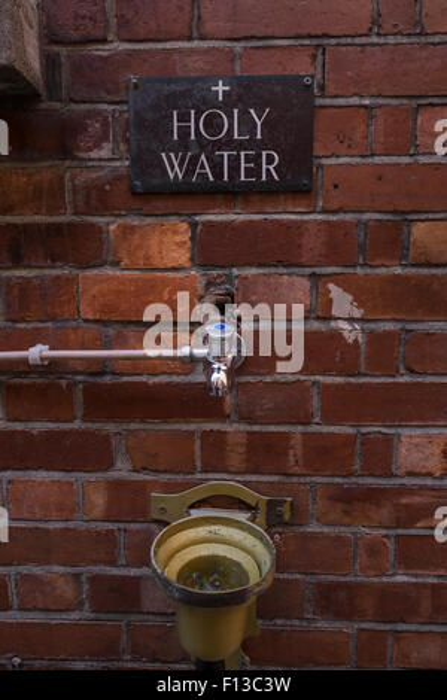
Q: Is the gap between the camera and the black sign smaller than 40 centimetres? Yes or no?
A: No.
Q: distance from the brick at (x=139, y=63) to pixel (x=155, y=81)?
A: About 3.3 centimetres.
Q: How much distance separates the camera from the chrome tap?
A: About 101.1 centimetres.
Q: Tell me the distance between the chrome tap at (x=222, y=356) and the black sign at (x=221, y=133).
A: About 30.8 centimetres.
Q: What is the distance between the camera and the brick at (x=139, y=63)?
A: About 104.8 centimetres.
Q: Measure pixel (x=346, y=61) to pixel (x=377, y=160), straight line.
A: About 13.6 centimetres.
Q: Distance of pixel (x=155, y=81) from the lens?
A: About 104.6 centimetres.
